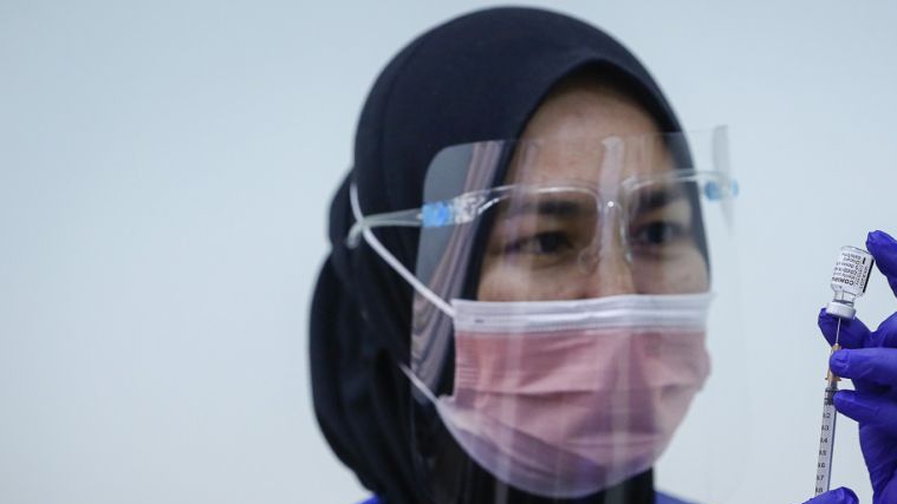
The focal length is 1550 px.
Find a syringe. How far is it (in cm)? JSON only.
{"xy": [839, 309], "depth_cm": 63.7}
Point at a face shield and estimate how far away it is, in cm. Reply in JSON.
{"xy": [572, 320], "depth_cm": 77.5}
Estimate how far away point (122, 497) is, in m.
0.988
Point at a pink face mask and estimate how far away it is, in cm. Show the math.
Position in the image: (574, 387)
Endpoints: (442, 418), (707, 354)
Span in pixels = √((707 - 442)² + (418 - 354)²) = 273 px
Actual span ≈ 13.8 cm
Distance = focal length · actual span / span in pixels = 1550 · 13.8 / 273 = 78.4 cm
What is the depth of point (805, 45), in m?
0.972
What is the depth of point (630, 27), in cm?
105.1
